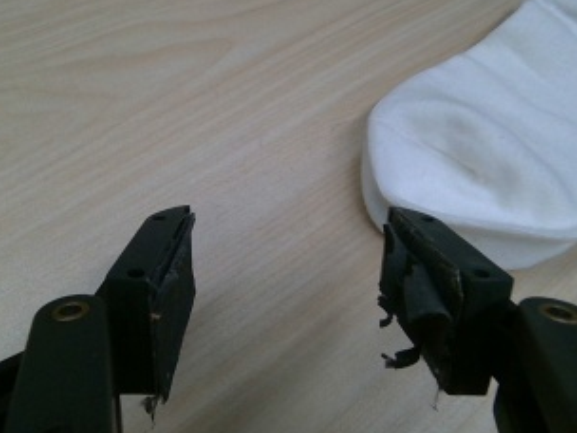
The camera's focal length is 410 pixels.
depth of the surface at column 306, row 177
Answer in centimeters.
14.5 centimeters
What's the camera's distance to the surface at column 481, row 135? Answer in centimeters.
13.7 centimeters
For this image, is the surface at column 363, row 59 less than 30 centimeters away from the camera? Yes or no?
yes
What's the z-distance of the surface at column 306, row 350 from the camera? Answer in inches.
4.6 inches
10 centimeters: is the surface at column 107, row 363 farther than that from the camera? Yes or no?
no
